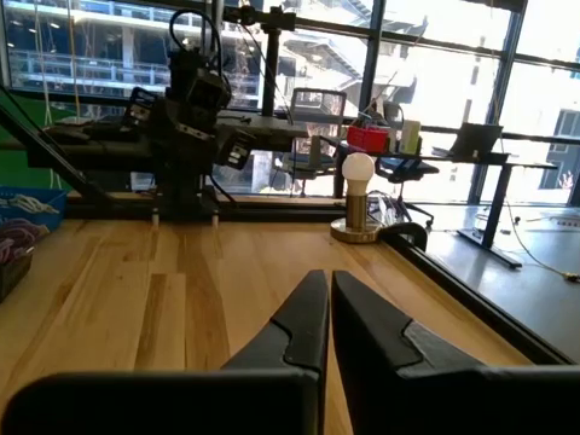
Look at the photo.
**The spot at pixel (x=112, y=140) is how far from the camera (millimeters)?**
About 1089 mm.

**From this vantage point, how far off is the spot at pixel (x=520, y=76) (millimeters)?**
The spot at pixel (x=520, y=76) sits about 4011 mm away.

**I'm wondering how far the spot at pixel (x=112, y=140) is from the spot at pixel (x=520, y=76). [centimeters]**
Estimated: 428.6 cm.

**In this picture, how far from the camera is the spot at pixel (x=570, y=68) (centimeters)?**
Around 409.8 cm.

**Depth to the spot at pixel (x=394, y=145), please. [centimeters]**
Its depth is about 258.9 cm.

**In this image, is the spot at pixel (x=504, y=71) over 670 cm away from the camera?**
No.

